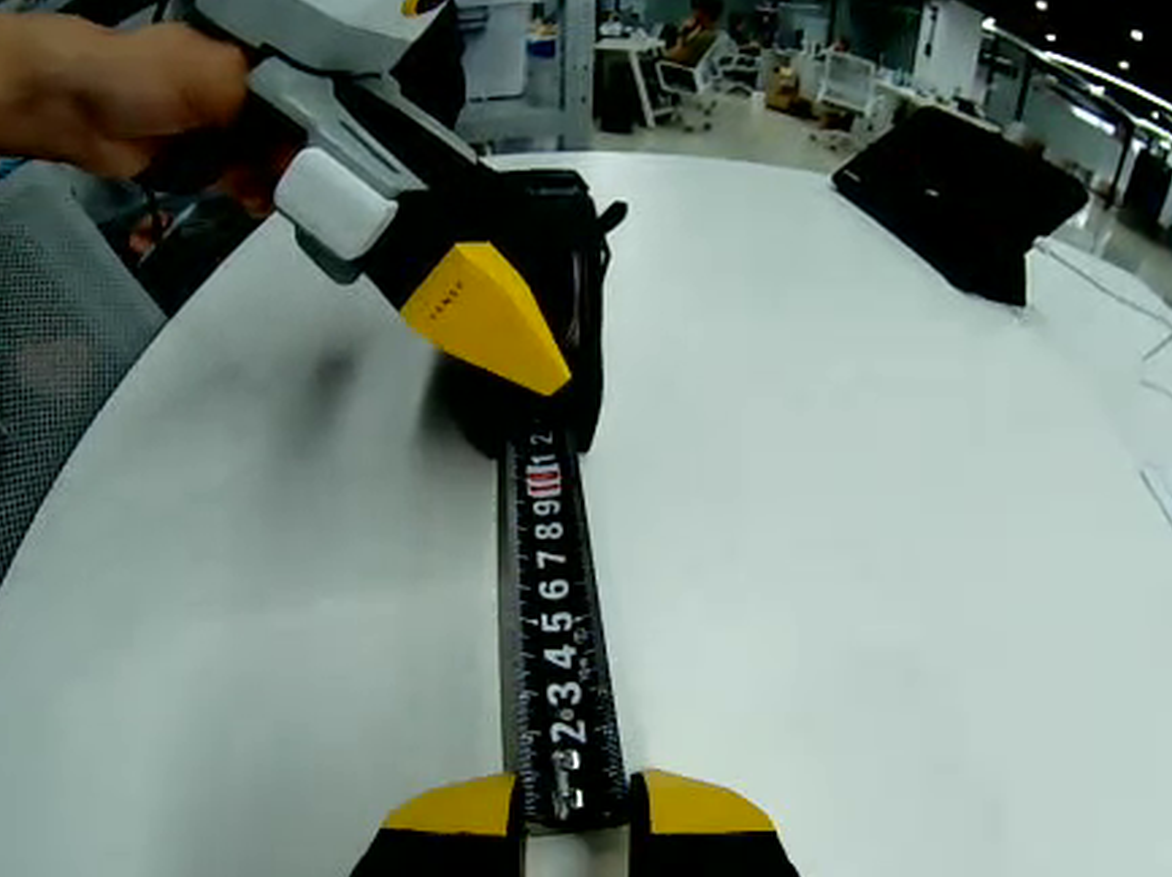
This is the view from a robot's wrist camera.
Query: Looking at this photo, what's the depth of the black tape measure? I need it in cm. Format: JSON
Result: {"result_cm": 11.4}
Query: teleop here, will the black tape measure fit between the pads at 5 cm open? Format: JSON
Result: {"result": true}
